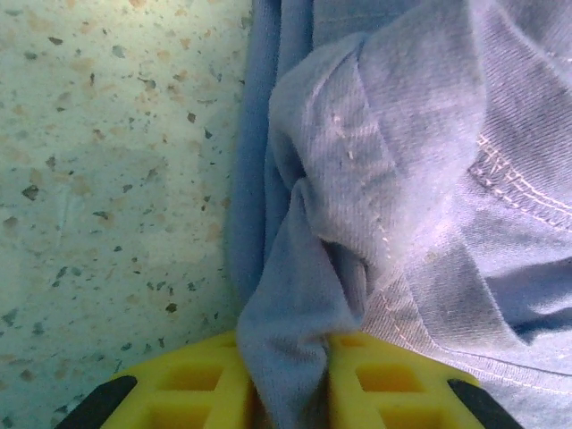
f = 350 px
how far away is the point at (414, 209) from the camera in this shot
Close to 0.069 metres.

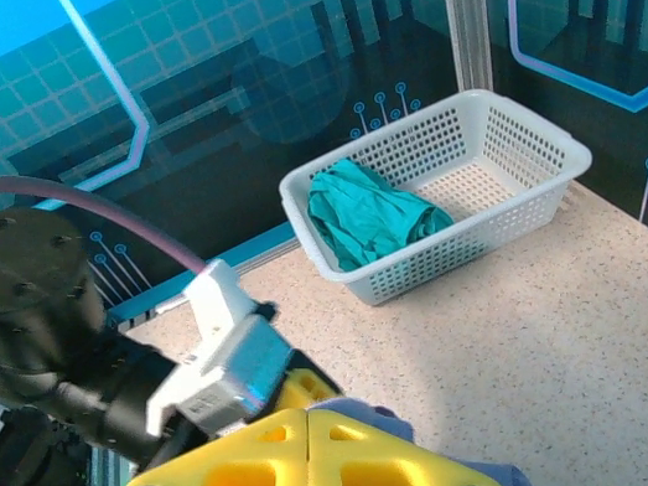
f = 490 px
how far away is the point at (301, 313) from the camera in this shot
Close to 0.672 metres.

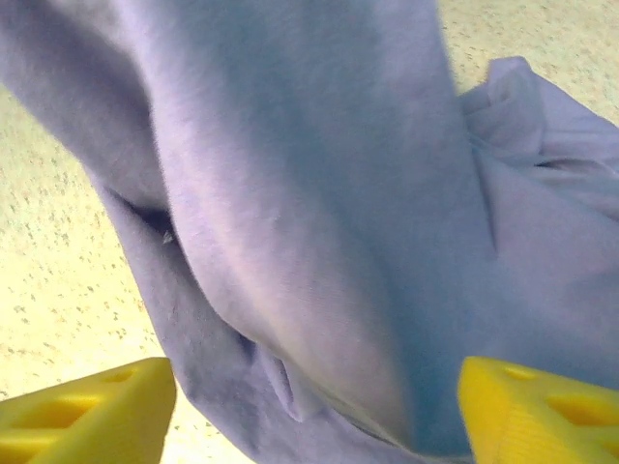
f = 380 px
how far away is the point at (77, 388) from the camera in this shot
Close to 0.074 metres.

